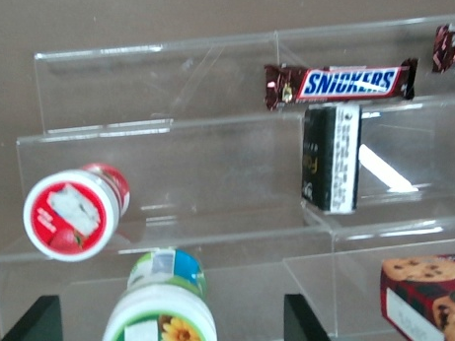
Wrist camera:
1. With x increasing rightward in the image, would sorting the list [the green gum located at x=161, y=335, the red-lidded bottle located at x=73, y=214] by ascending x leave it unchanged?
no
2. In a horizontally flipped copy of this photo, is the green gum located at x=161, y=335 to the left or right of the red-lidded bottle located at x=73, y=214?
left
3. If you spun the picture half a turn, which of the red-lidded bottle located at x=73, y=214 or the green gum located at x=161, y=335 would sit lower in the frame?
the red-lidded bottle
